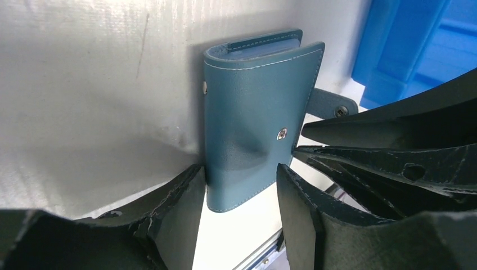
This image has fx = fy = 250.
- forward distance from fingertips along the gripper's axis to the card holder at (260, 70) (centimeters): 1.4
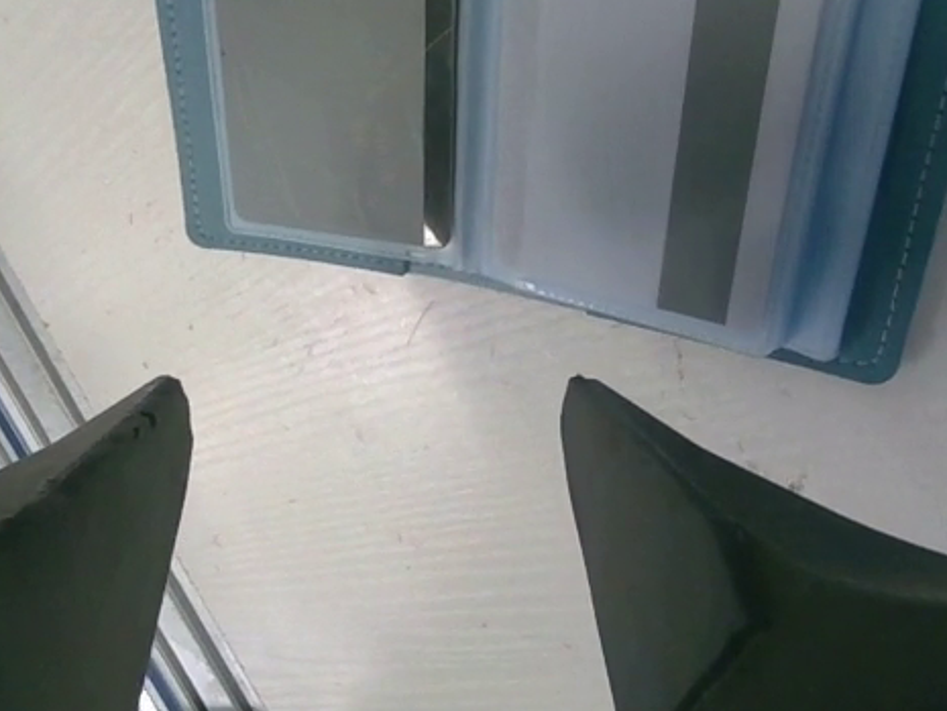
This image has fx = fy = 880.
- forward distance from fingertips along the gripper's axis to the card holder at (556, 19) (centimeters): 5.4
